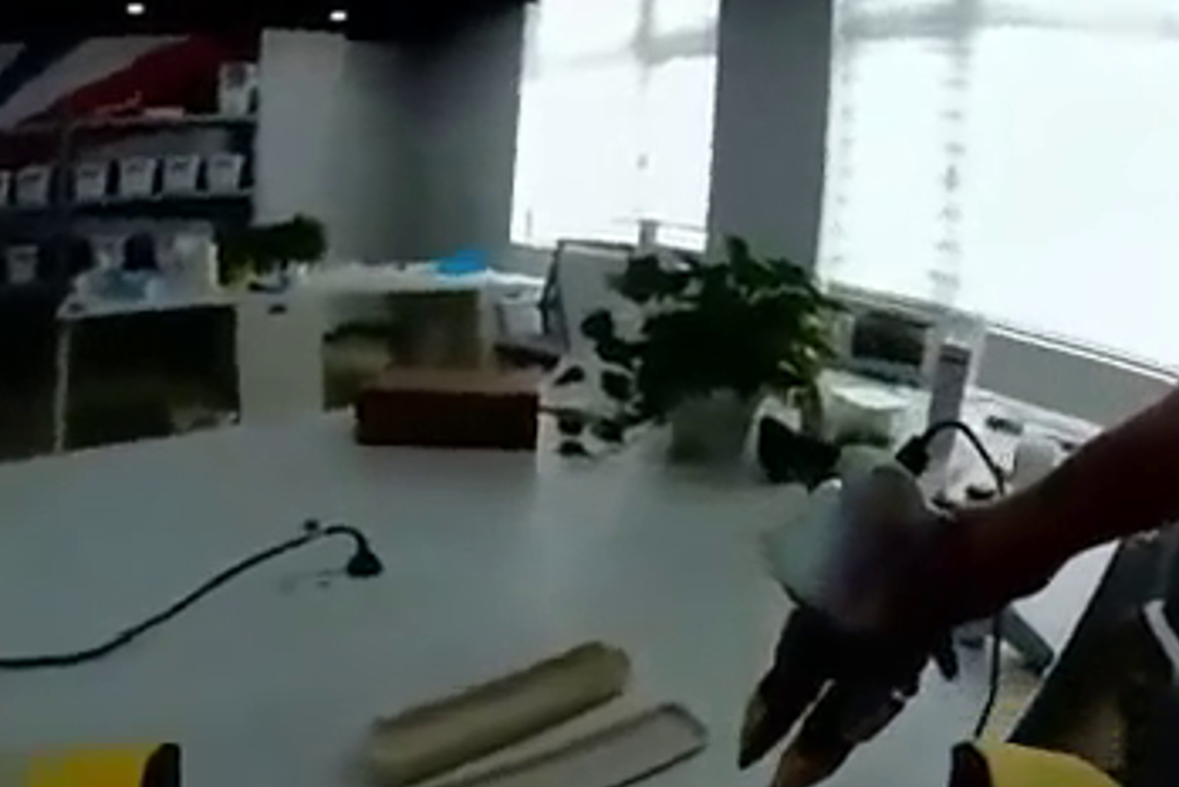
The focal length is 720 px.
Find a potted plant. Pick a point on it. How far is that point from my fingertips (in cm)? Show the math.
Where the fingertips would meet: pixel (581, 701), depth ≈ 12.4 cm
Potted plant: pixel (728, 336), depth ≈ 112.9 cm
Ahead = object depth - fingertip depth = 112.9 - 12.4 = 100.5 cm
Right of the fingertips ≈ 21.5 cm
Down from the fingertips ≈ -19.4 cm
Total distance = √(ahead² + right² + down²) = √(100.5² + 21.5² + (-19.4)²) = 104.6 cm
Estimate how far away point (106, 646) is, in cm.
53.2
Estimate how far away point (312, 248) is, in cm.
333.5
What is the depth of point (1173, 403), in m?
0.264
